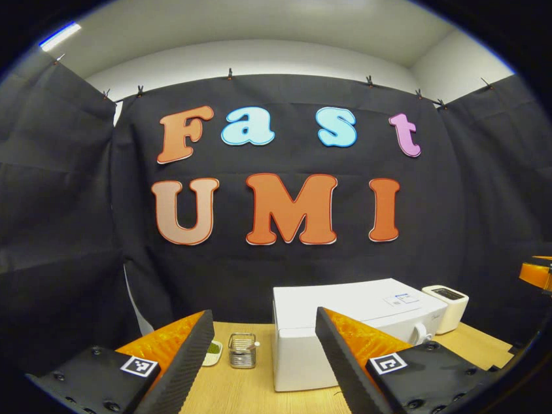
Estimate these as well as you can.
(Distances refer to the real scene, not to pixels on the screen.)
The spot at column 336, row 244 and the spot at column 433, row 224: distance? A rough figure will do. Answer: Just about 0.55 metres.
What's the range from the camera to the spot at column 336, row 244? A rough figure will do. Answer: The camera is 0.81 metres from the spot at column 336, row 244.
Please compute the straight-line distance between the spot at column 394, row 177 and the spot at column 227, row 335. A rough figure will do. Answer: It's about 1.03 metres.
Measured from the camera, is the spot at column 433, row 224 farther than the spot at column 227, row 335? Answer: yes
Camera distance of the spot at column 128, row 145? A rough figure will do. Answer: About 0.83 metres.
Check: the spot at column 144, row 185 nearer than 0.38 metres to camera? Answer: no
